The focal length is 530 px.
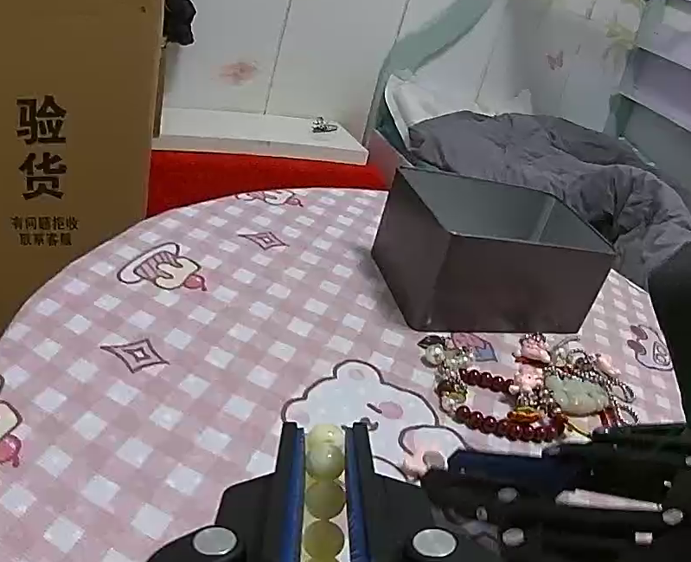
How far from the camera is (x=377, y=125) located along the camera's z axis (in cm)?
182.9

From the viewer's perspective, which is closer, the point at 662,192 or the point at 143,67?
the point at 143,67

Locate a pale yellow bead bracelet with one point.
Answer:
[322, 535]

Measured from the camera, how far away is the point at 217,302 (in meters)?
0.29

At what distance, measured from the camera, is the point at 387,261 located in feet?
1.17

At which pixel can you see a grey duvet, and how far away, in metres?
(564, 163), 1.453 metres

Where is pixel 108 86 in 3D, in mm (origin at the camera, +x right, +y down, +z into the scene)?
(-448, -378, 905)

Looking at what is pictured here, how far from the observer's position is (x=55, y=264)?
1.06 m

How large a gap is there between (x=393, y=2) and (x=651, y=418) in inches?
67.22

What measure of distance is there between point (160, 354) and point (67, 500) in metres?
0.09

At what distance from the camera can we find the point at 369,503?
86 millimetres

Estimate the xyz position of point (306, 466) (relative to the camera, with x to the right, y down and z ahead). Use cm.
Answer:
(-0.8, 4.1, 11.3)

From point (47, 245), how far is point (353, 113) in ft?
3.85

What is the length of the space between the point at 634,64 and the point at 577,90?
0.35 m

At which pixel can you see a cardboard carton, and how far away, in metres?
(54, 145), 0.927 metres

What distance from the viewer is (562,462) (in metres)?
0.20

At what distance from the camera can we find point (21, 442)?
0.595 feet

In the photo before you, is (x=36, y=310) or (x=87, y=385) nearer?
(x=87, y=385)

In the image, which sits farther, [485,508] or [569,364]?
[569,364]

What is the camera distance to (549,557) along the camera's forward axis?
135 mm
